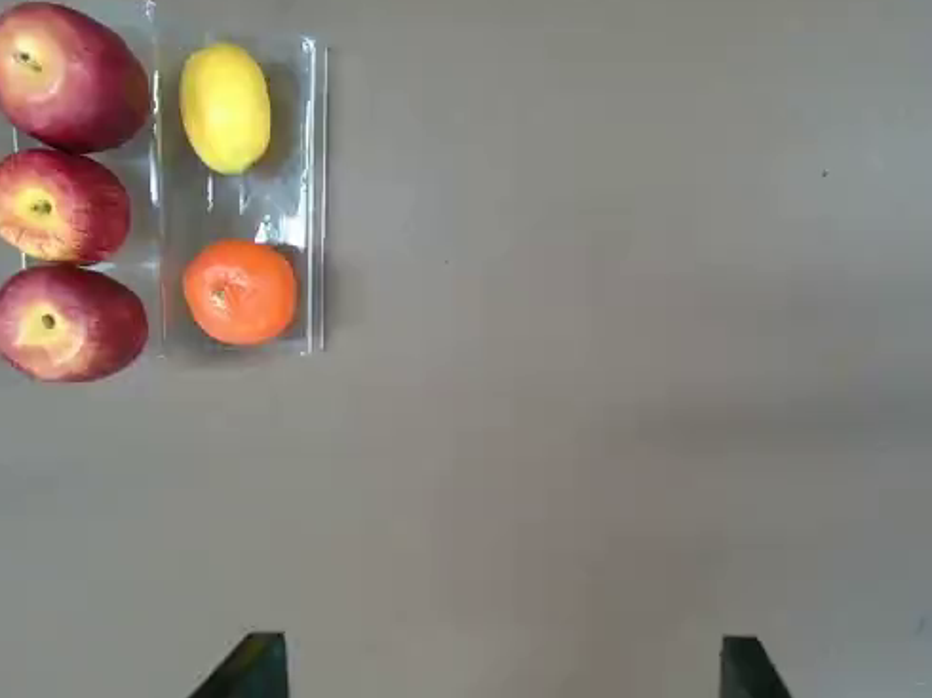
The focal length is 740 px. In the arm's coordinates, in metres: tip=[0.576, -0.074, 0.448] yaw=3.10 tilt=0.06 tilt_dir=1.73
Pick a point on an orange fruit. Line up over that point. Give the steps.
Orange fruit: at (242, 291)
Spot straight below the gripper: (540, 371)
Error right in the image ≈ -0.201 m
Error up in the image ≈ 0.066 m
Image right, in the arm's axes = (cos(yaw), sin(yaw)) = (cos(3.10), sin(3.10)) = (-0.999, 0.042)
Image up, in the arm's axes = (-sin(yaw), cos(yaw)) = (-0.042, -0.999)
Move = error right × image right + error up × image up = -0.201 × (-0.999, 0.042) + 0.066 × (-0.042, -0.999) = (0.198, -0.074) m
Target = tip + move = (0.576, -0.074) + (0.198, -0.074) = (0.774, -0.148) m
Distance to move = √(0.198² + (-0.074)²) = 0.211 m
Lined up already (within 0.02 m)? 0.211 ≥ 0.02, so no
